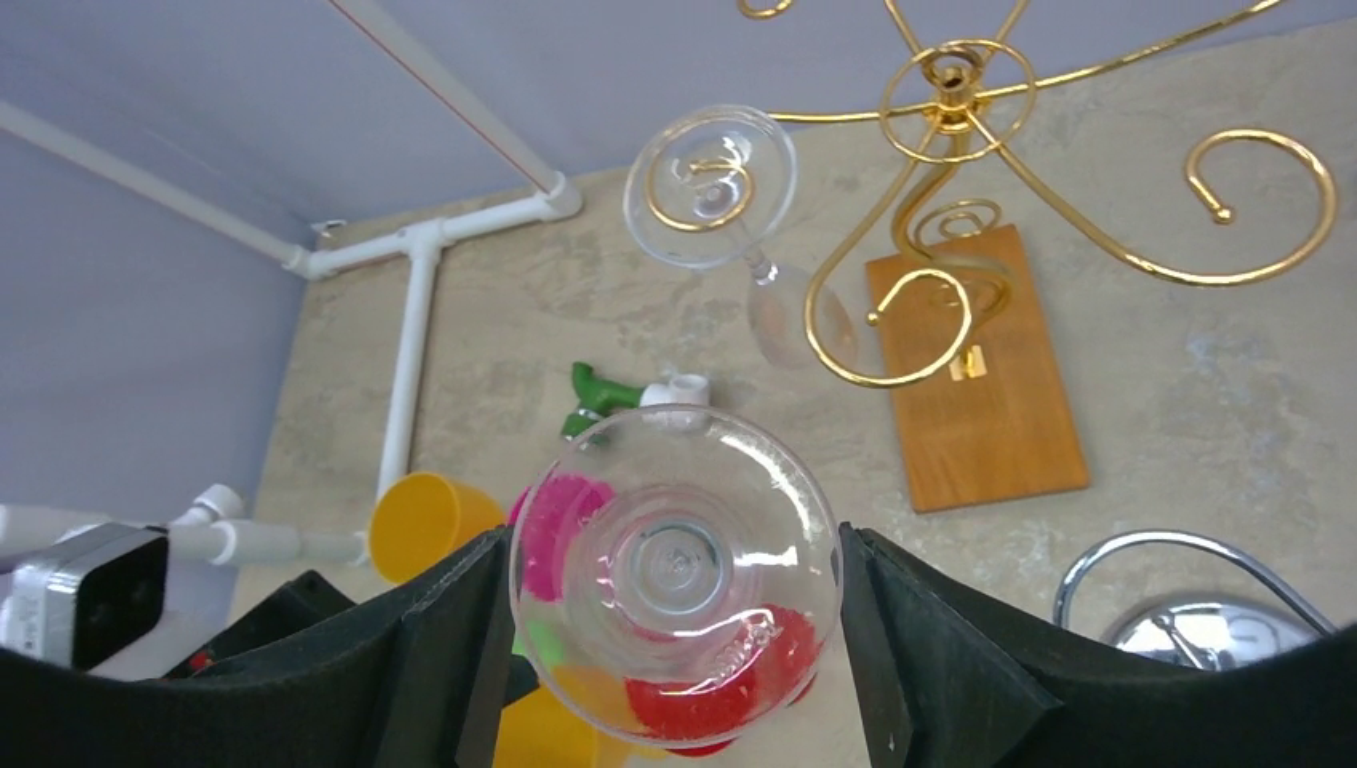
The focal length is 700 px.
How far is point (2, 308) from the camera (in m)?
0.643
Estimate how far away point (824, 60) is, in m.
0.598
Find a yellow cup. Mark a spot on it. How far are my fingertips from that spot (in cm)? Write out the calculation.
Where the fingertips would meet: pixel (682, 516), depth ~ 14.8 cm
Yellow cup: pixel (436, 512), depth ~ 55.3 cm
Ahead = object depth - fingertip depth = 55.3 - 14.8 = 40.5 cm
Right of the fingertips ~ -20.2 cm
Down from the fingertips ~ 6.9 cm
Straight-line distance = sqrt(ahead**2 + right**2 + down**2) = sqrt(40.5**2 + (-20.2)**2 + 6.9**2) = 45.8 cm
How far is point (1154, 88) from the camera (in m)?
0.556
